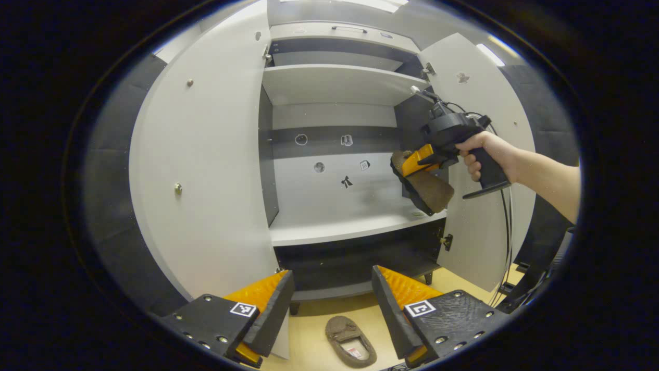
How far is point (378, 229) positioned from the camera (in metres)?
0.346

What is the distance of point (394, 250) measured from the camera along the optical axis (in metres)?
0.518

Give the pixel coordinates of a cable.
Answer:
[509, 243]

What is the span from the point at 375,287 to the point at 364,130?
1.936 feet

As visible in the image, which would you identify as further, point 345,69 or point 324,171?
point 324,171

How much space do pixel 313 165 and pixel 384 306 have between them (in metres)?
0.523

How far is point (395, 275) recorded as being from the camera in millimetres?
119

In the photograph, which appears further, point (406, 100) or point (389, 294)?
point (406, 100)

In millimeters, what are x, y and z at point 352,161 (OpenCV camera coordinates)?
(83, -98, 593)

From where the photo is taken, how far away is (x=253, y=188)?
274 millimetres

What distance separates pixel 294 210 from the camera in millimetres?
564

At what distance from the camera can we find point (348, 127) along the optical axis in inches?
22.79

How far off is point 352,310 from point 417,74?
2.994ft

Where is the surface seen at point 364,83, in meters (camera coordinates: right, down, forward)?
(0.112, -0.367, 0.425)

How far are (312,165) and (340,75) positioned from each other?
0.351 metres

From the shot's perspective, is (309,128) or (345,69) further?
(309,128)

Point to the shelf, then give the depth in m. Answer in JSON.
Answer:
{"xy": [349, 230], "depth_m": 0.350}

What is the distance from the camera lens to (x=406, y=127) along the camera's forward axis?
0.565 metres

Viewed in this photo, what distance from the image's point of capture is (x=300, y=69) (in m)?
0.334
